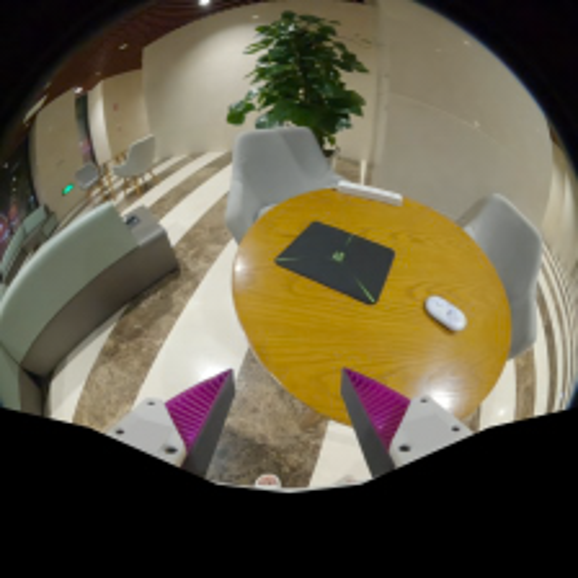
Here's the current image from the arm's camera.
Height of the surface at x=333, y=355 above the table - 0.0 cm.
